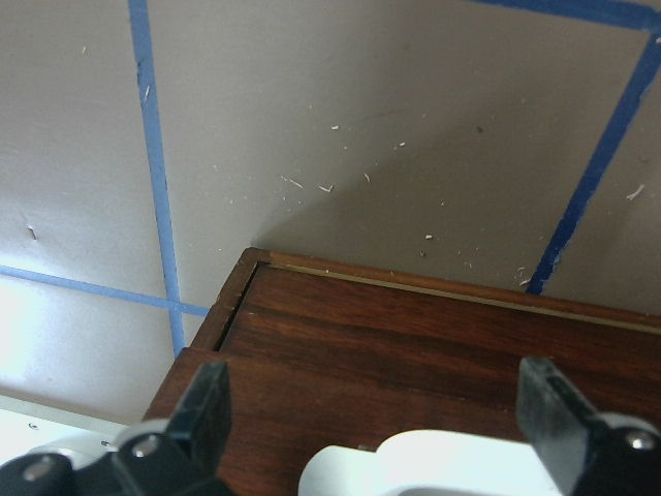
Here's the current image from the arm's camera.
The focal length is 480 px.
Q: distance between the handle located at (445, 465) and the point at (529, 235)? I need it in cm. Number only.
14.4
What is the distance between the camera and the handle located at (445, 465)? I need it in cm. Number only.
18.4
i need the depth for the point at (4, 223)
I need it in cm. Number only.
33.9
